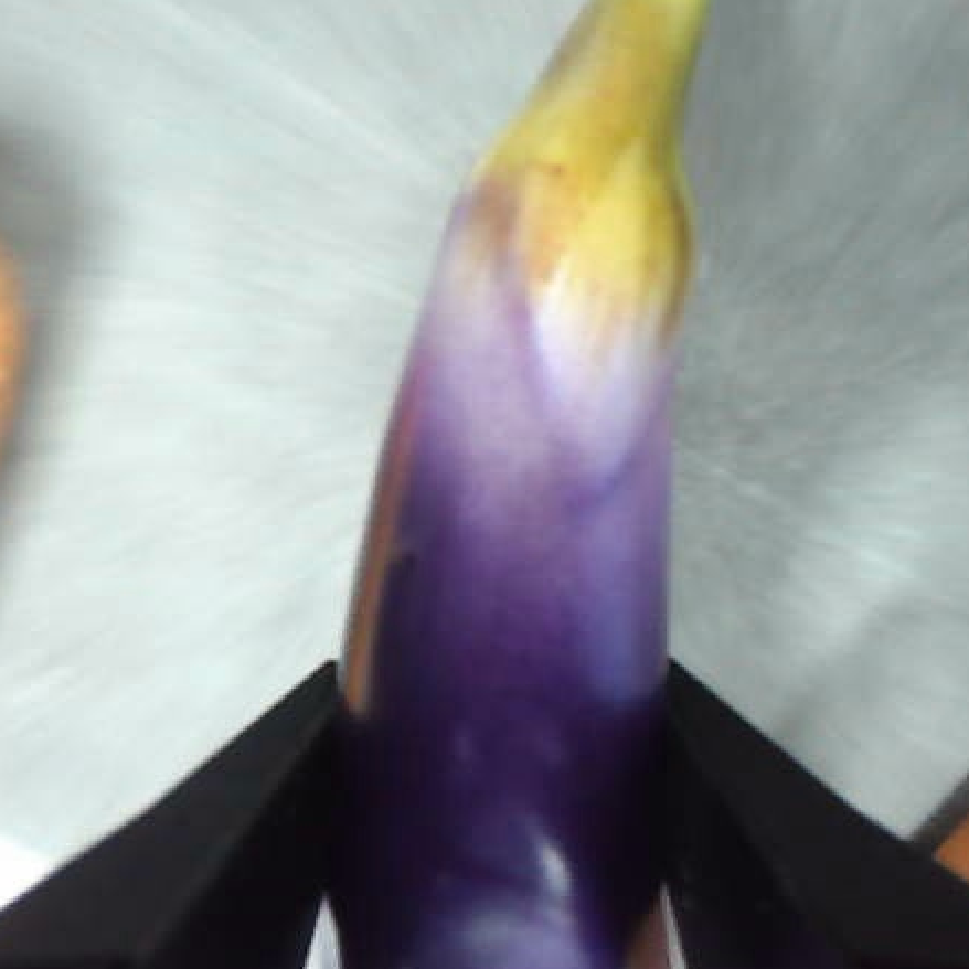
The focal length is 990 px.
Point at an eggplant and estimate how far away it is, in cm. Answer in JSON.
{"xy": [504, 663], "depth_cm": 8.4}
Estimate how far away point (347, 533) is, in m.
0.181
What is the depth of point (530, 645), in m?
0.084
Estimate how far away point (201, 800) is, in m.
0.087
